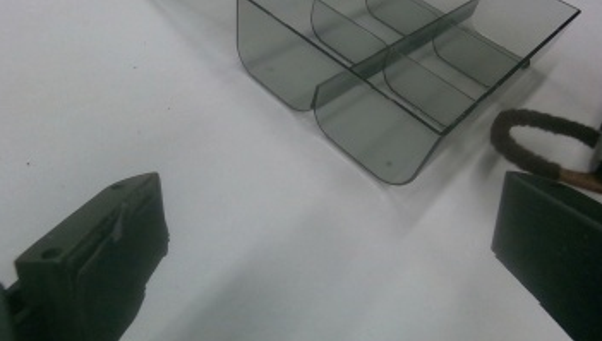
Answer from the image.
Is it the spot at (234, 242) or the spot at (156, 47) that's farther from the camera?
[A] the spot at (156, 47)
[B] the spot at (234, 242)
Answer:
A
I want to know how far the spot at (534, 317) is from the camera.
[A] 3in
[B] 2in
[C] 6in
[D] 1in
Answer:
C
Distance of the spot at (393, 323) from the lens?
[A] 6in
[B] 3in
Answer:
A
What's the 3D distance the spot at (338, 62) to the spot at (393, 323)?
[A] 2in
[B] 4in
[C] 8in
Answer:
B
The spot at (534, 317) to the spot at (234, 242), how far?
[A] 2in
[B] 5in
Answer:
B
